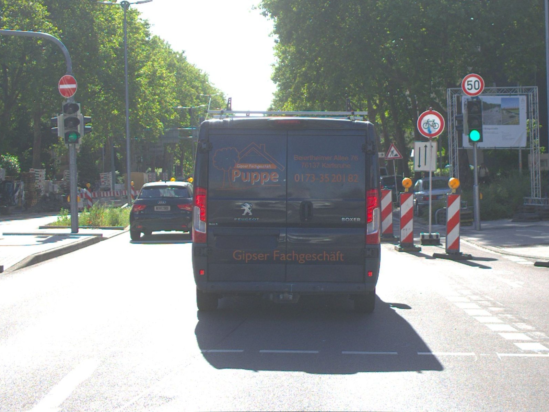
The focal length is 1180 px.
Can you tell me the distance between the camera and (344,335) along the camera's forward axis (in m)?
11.7

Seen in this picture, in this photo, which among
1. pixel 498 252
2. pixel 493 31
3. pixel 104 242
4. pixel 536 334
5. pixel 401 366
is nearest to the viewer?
pixel 401 366

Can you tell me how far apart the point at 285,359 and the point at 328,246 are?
234 centimetres

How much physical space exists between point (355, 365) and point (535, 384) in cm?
157

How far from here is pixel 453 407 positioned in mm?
8063

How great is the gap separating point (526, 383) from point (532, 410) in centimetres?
99

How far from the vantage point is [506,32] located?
4724 centimetres

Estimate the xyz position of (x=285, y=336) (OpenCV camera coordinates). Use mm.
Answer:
(113, 1266, 11454)

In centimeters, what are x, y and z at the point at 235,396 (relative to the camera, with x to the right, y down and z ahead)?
(-28, 135, 842)

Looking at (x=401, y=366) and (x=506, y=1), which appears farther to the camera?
(x=506, y=1)

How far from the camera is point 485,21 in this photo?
153 ft

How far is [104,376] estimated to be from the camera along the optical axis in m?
9.11

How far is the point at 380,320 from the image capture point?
1284 cm

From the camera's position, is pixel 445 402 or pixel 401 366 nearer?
pixel 445 402

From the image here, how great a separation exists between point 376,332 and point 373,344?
761 mm

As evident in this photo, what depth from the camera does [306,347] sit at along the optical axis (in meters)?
10.7

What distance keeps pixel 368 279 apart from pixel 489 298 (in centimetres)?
362

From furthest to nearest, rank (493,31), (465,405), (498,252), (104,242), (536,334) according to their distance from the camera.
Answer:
(493,31) > (104,242) > (498,252) > (536,334) > (465,405)

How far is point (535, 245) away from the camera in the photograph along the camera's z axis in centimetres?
2480

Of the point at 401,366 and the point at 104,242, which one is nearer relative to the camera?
the point at 401,366

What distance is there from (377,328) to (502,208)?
79.9 ft

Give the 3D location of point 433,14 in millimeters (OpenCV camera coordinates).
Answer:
(6398, -7638, 47205)

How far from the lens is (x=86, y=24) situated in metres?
75.7
